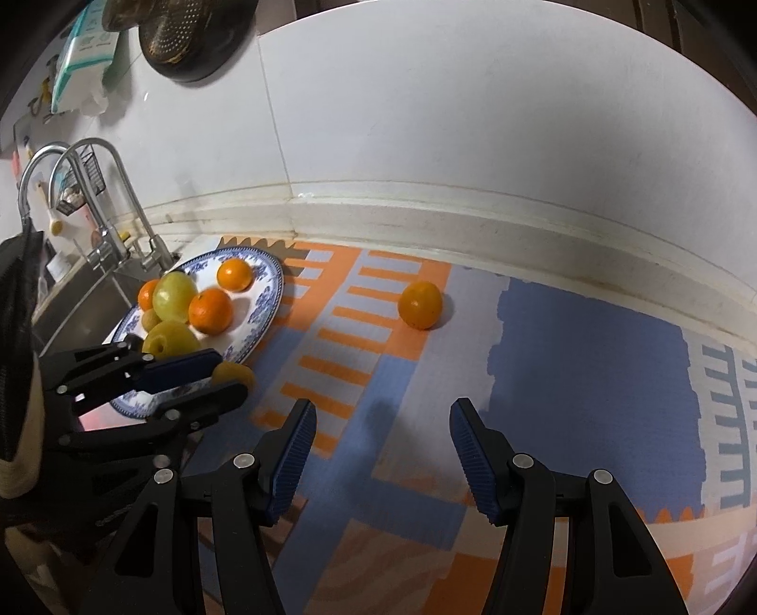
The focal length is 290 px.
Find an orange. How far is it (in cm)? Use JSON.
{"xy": [419, 306], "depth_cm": 19.0}
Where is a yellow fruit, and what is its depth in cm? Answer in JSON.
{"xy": [169, 338], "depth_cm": 16.2}
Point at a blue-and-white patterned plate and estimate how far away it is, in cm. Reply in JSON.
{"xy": [256, 306], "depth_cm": 22.6}
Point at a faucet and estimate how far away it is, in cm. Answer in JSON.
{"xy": [159, 248], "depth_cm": 32.7}
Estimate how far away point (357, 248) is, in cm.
27.1
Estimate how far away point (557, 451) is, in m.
0.13
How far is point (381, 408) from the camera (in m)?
0.17
